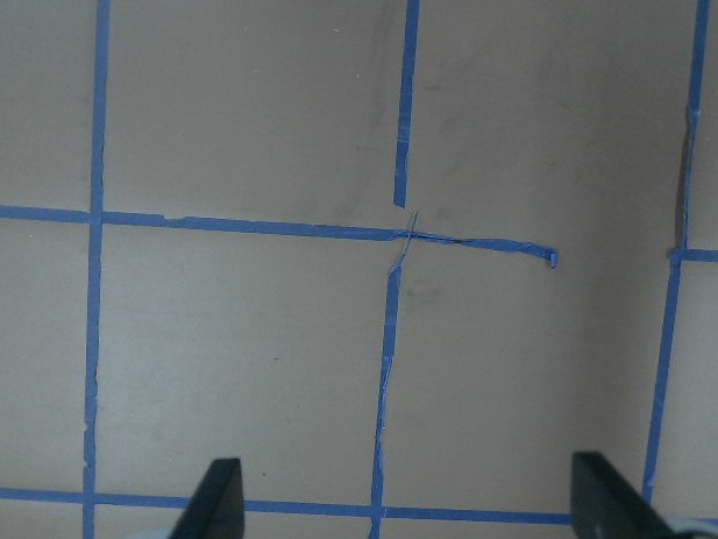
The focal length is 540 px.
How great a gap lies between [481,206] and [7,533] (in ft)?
1.595

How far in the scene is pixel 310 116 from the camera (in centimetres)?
43.3

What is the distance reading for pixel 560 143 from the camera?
440mm

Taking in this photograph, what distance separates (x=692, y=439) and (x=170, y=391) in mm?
451

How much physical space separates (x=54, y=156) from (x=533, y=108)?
385mm

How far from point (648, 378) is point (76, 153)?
50.9cm

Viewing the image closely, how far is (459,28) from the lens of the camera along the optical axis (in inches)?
16.90

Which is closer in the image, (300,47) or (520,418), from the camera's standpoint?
(300,47)

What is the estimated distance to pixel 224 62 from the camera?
1.401 feet

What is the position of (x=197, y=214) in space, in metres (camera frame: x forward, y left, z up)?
(0.437, 0.131, 0.044)

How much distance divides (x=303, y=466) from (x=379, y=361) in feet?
0.366

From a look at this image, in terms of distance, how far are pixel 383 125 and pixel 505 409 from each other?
0.849 feet

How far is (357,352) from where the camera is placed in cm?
45.1

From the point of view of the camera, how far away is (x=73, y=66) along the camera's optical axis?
1.392ft

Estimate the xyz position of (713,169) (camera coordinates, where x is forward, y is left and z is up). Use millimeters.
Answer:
(445, -294, 83)

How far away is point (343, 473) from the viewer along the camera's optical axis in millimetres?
460

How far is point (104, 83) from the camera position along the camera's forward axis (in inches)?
16.77

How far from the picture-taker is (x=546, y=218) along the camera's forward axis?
0.445 metres

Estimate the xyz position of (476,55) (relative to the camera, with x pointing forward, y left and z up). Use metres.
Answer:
(0.431, -0.094, 0.171)
